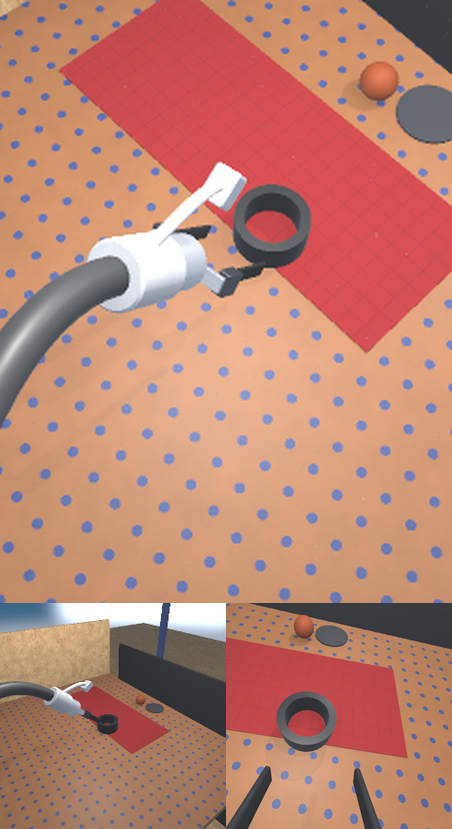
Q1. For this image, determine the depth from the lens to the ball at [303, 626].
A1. 0.350 meters.

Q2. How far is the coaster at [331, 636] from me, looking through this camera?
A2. 0.420 meters.

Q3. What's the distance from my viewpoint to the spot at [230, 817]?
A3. 0.179 meters.

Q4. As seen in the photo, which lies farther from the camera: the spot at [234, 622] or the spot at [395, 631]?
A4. The spot at [395, 631].

